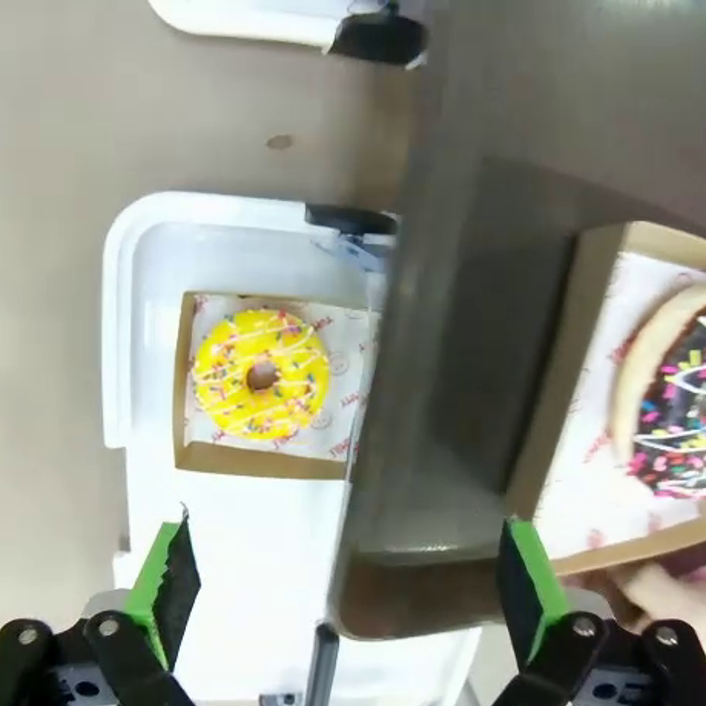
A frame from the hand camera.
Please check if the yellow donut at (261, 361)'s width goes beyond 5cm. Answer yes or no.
Yes
